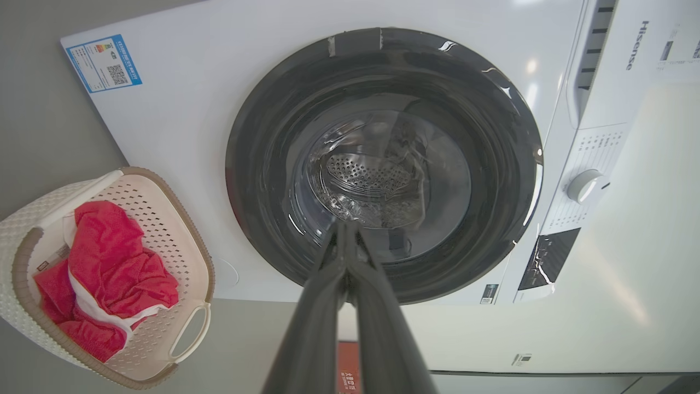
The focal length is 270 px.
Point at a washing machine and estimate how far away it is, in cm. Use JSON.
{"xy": [387, 113], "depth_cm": 43.0}
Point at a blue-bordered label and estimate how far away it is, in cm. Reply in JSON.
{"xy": [100, 58], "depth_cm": 40.9}
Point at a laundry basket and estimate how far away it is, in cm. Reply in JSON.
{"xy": [142, 365], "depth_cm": 42.4}
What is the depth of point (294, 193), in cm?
51.4
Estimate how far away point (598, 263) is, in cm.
60.4
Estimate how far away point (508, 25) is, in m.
0.342
